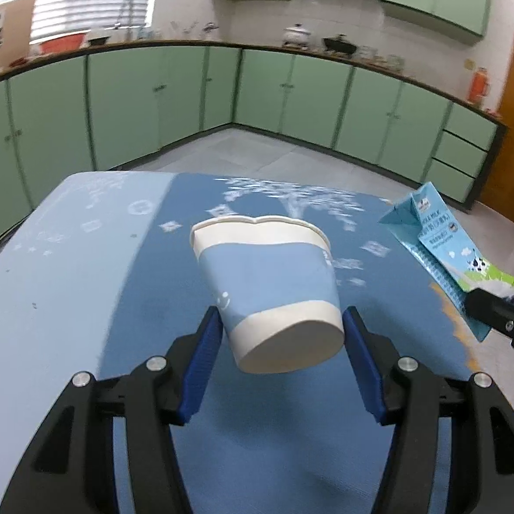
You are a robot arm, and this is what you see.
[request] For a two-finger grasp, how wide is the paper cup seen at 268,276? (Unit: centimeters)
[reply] 5.4 centimeters.
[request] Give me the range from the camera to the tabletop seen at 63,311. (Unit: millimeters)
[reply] 173 millimeters.
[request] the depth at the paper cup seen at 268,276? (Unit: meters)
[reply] 0.117 meters.
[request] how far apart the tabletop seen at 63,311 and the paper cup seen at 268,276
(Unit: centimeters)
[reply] 20.2 centimeters.
